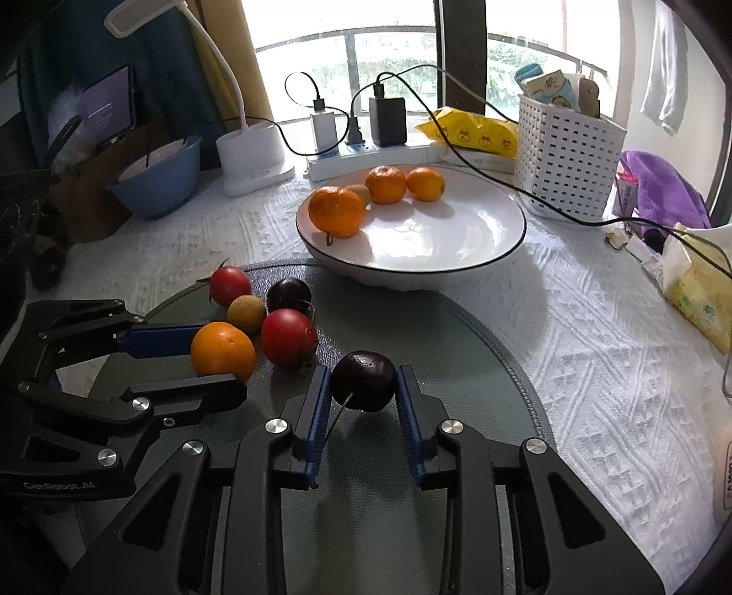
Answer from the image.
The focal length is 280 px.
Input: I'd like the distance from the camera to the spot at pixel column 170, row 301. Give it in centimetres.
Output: Approx. 19.9 centimetres.
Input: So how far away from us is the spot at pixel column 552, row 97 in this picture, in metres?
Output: Approx. 0.164 metres.
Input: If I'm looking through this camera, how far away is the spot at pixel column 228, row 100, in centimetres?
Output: Approx. 30.9 centimetres.
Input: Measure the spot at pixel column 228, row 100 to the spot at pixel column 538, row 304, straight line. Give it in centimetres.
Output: Approx. 46.2 centimetres.
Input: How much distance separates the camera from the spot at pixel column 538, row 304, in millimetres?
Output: Approx. 164 millimetres.
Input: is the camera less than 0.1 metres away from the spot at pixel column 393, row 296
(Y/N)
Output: N.
